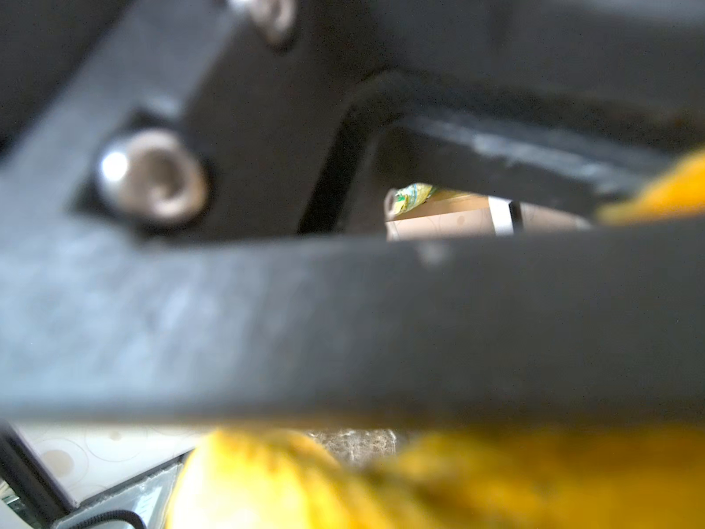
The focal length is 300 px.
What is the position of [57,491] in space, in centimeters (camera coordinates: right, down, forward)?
(-54.6, 39.2, 52.9)

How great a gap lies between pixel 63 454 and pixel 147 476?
0.15 meters

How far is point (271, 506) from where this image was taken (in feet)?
0.10

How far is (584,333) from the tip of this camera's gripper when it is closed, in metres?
0.09

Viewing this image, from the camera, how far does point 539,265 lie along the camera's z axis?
20mm

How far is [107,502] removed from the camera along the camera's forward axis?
53.1 centimetres

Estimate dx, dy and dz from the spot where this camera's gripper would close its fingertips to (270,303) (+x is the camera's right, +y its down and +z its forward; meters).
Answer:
(-0.002, -0.047, -0.074)

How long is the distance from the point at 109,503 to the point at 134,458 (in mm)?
68

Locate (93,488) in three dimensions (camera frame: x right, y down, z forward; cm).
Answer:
(-50.0, 40.3, 55.4)

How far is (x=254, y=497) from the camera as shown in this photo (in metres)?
0.03

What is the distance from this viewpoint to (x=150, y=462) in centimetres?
57.7

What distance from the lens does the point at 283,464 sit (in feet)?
0.11

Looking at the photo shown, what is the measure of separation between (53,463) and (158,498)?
0.720 feet

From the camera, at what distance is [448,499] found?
30 mm

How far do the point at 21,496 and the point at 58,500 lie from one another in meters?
0.05

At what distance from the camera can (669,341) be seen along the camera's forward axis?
0.02 meters

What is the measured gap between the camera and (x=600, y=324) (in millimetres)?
20

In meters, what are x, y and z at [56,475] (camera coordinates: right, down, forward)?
(-0.550, 0.366, 0.531)
